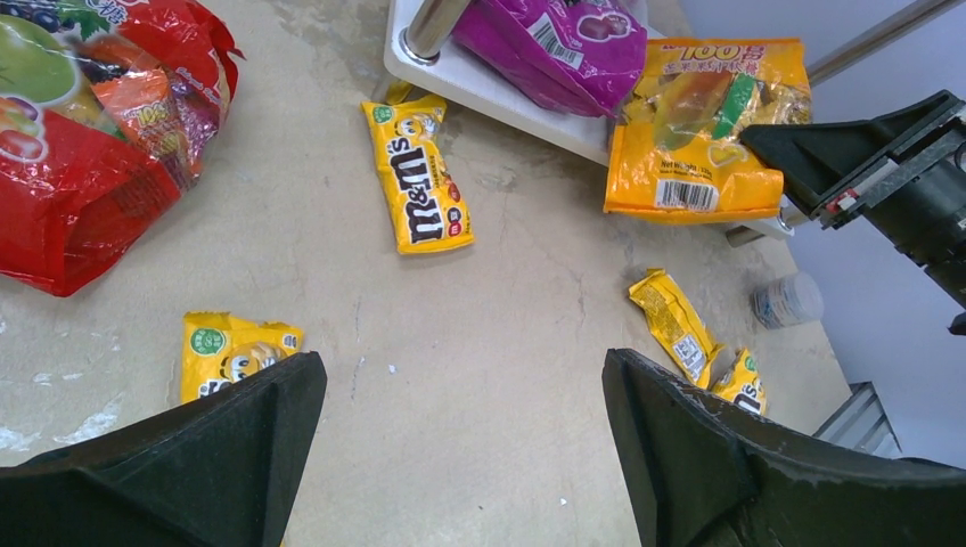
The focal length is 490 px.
[INFO] the red bag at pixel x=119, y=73 separation from fingertips: 22.7 cm
[INFO] forward gap from the jaw tips along the gripper's axis to the green round badge at pixel x=206, y=336: 6.5 cm
[INFO] the yellow packet at pixel x=427, y=205 or the glossy purple grape-candy pouch closer to end-of-arm tool: the yellow packet
[INFO] the green round badge at pixel x=206, y=336 horizontal offset from tool tip: left: 13.8 cm
